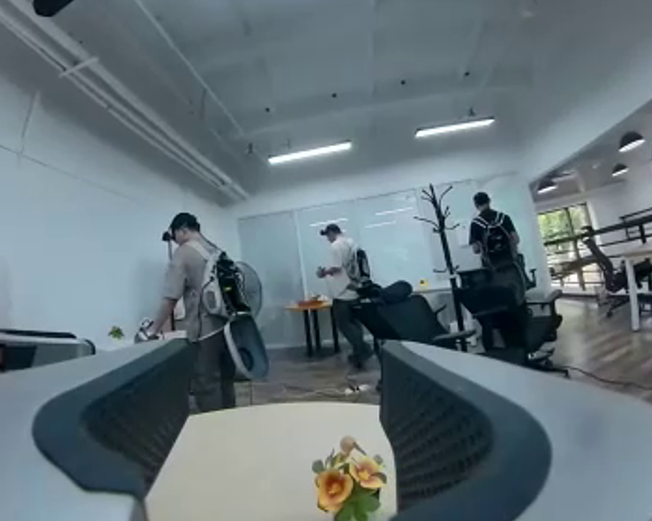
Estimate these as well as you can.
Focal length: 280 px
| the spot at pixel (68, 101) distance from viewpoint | 165 centimeters |
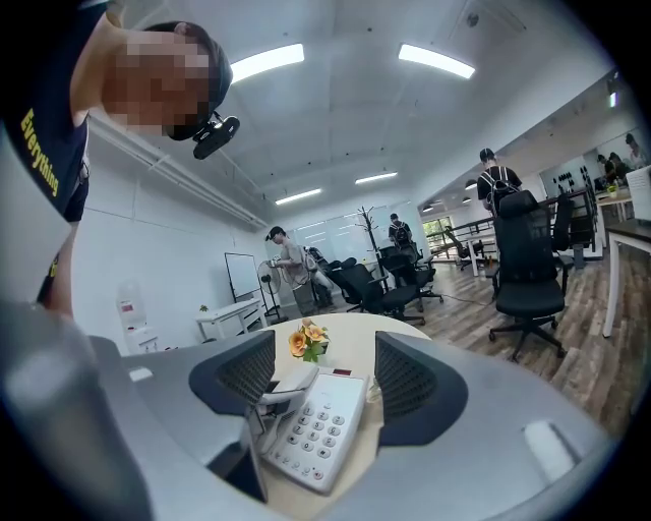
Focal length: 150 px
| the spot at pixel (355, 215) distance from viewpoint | 482 centimeters |
